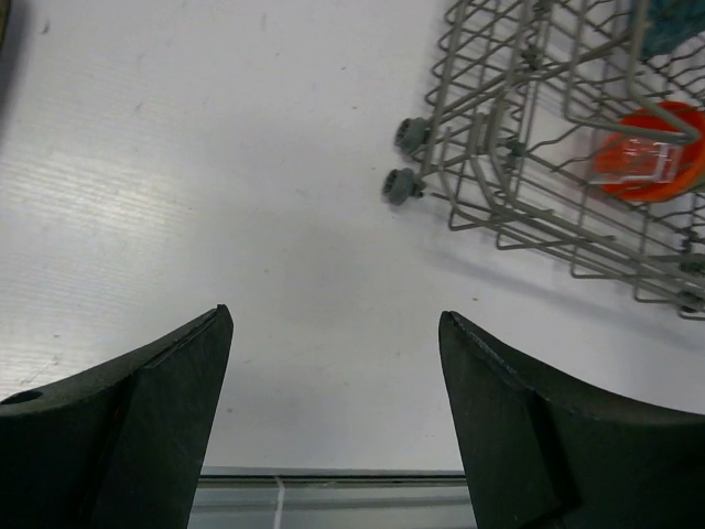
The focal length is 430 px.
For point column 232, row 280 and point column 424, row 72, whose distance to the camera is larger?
point column 424, row 72

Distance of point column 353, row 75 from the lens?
0.408 m

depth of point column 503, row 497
0.089 m

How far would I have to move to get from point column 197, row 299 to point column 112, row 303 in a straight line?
0.061 m

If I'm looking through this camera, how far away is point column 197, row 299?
0.345 m

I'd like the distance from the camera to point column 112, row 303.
0.322 m

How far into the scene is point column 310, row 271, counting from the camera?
0.384 m

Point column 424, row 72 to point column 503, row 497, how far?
0.432 m

